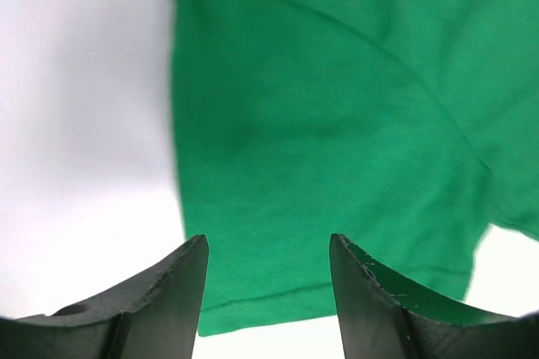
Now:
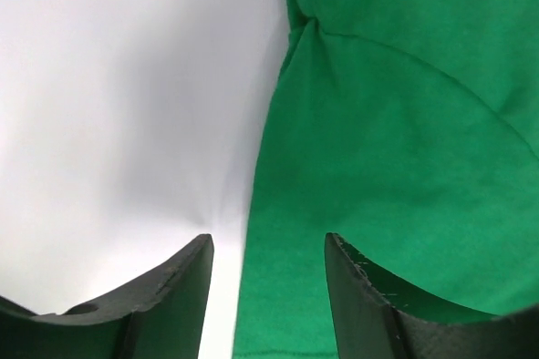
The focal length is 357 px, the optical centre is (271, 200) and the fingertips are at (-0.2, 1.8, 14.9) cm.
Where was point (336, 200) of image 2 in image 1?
[254, 144]
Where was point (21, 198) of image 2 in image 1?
out of view
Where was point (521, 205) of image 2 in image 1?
[413, 122]
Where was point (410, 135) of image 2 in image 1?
[304, 74]
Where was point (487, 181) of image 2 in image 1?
[380, 105]
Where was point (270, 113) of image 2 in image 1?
[174, 72]
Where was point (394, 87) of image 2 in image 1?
[278, 31]
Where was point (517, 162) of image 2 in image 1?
[401, 84]
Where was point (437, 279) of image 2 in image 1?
[360, 203]
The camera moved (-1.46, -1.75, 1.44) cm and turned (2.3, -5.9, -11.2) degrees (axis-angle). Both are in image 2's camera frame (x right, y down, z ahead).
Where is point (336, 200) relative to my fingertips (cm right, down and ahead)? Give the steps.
In image 1: (254, 144)
Lens distortion: small
Corrected for the turn = (254, 144) rotated by (-2.3, 5.9, 11.2) degrees = (300, 160)
Disparity in y = 160 − 200 = -40 px
Pixels from centre = 160 − 200 = -40 px
Depth = (focal length × move down − pixels from centre × move ahead) / disparity = (357 × (-1.75) − (-40) × 1.44) / (-40) = (-624.75 − (-57.6)) / (-40) = -567.15 / (-40) = 14.2 cm
Right of the camera = (x − centre x) × depth / focal length = (336 − 271) × 14.2 / 357 = 2.6 cm
Down from the camera = (y − centre y) × depth / focal length = (200 − 200) × 14.2 / 357 = 0.0 cm
Offset = (right, down, depth) − fingertips = (2.6, 0.0, 14.2) − (-0.2, 1.8, 14.9) = (2.8, -1.8, -0.7) cm
Would the fingertips close on that exact spot? maybe
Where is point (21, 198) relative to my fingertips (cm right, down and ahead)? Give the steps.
In image 1: out of view, so can't triangulate
Estimated depth ≈ 14.9 cm
Right of the camera ≈ -10.6 cm
Down from the camera ≈ -0.1 cm
Offset = (right, down, depth) − fingertips = (-10.6, -0.1, 14.9) − (-0.2, 1.8, 14.9) = (-10.4, -1.9, 0.0) cm
Would the fingertips close on that exact spot? no
